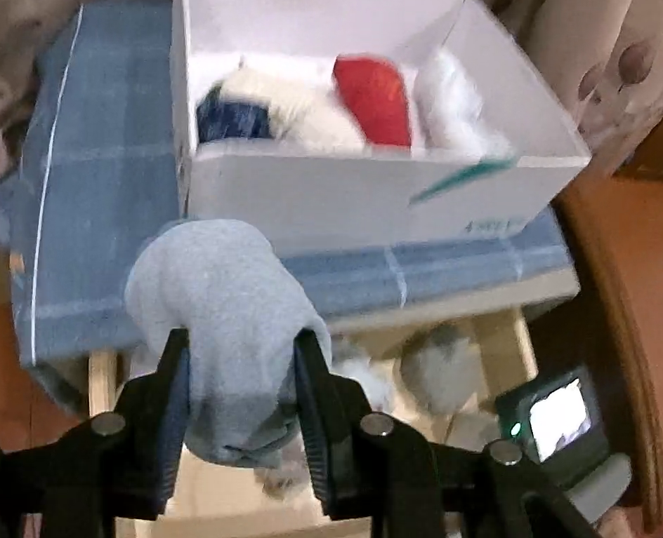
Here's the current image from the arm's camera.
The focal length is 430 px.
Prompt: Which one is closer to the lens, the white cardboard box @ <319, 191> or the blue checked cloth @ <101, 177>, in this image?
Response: white cardboard box

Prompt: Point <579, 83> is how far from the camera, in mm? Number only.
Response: 434

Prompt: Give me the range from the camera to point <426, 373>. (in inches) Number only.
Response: 17.3

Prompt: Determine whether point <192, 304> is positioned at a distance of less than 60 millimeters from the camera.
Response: No.

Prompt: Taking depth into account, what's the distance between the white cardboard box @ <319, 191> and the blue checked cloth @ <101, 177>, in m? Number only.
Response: 0.177

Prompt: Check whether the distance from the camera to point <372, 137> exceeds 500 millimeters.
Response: No.

